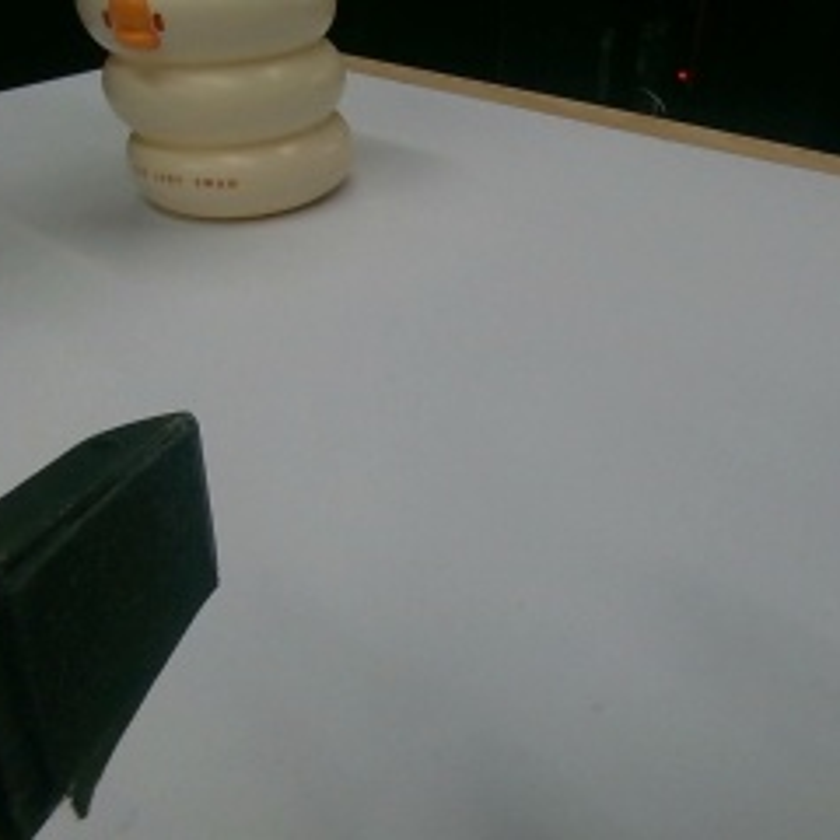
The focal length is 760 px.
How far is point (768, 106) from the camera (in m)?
1.681
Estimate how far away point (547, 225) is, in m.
0.335
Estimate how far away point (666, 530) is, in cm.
19.0
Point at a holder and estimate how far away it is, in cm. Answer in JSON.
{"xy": [236, 110], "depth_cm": 30.6}
